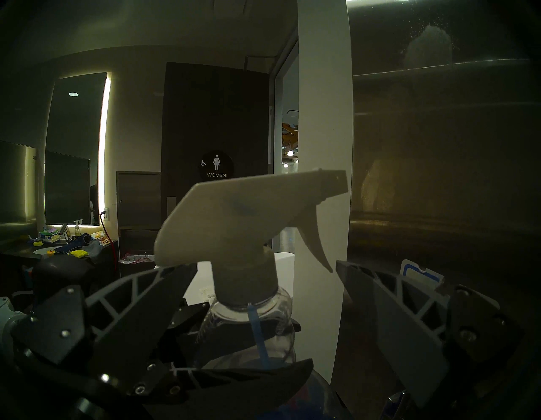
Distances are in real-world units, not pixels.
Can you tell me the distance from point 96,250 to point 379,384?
1861mm

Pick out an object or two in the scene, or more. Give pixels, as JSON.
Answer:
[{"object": "trigger", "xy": [316, 243]}]

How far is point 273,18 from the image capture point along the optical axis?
1.379 metres

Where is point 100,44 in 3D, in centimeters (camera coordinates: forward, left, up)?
(147.2, 159.1, 156.9)

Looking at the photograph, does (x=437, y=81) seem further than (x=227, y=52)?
No

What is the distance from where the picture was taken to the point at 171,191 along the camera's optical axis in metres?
1.671

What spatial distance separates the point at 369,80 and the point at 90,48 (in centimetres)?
268.6

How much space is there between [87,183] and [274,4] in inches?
88.37

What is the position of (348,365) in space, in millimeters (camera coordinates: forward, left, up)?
(222, -99, -191)

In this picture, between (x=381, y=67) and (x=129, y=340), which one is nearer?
(x=129, y=340)

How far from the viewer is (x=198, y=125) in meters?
1.661

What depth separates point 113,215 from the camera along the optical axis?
1.765 meters

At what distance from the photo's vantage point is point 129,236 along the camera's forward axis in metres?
1.824

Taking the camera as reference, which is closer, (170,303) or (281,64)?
(170,303)

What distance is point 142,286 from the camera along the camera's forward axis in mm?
77

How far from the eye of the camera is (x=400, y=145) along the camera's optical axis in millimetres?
162

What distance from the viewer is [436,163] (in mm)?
131

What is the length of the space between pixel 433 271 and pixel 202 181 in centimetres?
173.8
